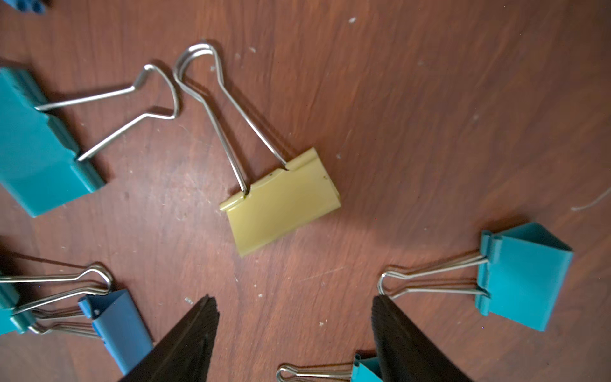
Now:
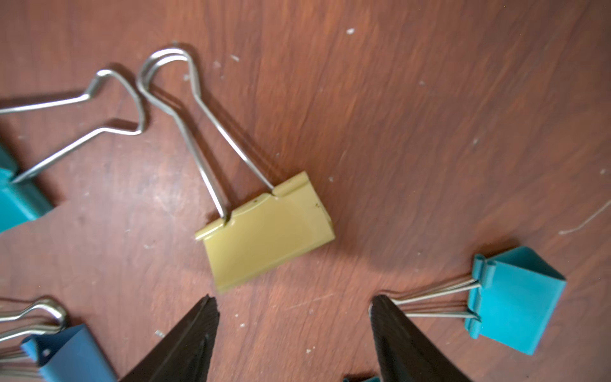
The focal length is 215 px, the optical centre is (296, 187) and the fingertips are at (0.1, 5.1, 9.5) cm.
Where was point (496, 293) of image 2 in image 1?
[505, 268]
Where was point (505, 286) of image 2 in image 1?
[512, 261]
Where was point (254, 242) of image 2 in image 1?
[270, 211]
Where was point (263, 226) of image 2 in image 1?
[277, 197]
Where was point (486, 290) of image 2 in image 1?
[494, 265]
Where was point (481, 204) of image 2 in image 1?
[485, 180]
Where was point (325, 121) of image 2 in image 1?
[332, 102]
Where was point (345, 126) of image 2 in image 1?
[350, 106]
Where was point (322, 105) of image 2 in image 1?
[328, 88]
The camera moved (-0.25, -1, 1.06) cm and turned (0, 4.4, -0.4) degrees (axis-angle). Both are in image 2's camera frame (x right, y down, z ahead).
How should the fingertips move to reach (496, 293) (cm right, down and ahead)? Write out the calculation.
Same point in image 1: (505, 268)
Lens distortion: small
Corrected for the turn = (505, 268) rotated by (0, -4.4, 0.4) degrees = (475, 264)
Shift in y = 264 - 293 = -29 px
Pixels from centre = 264 - 187 = 77 px
Depth = (focal length × move down - pixels from centre × move ahead) / shift = (215 × (-1) - 77 × 1.06) / (-29) = (-215 - 81.62) / (-29) = -296.62 / (-29) = 10.2 cm
Right of the camera ≈ 9.6 cm
Down from the camera ≈ 4.7 cm
Offset = (right, down, depth) - fingertips = (9.6, 4.7, 10.2) - (0.1, 5.1, 9.5) = (9.5, -0.4, 0.7) cm
Between the fingers? no
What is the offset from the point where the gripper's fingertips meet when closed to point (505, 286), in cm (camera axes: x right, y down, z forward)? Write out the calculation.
Same point in image 1: (512, 261)
Lens distortion: small
Corrected for the turn = (512, 261) rotated by (0, -4.4, 0.4) degrees = (481, 257)
Shift in y = 257 - 286 = -29 px
Pixels from centre = 257 - 187 = 70 px
Depth = (focal length × move down - pixels from centre × move ahead) / shift = (215 × (-1) - 70 × 1.06) / (-29) = (-215 - 74.2) / (-29) = -289.2 / (-29) = 10.0 cm
Right of the camera ≈ 9.8 cm
Down from the camera ≈ 4.3 cm
Offset = (right, down, depth) - fingertips = (9.8, 4.3, 10.0) - (0.1, 5.1, 9.5) = (9.7, -0.8, 0.5) cm
Between the fingers? no
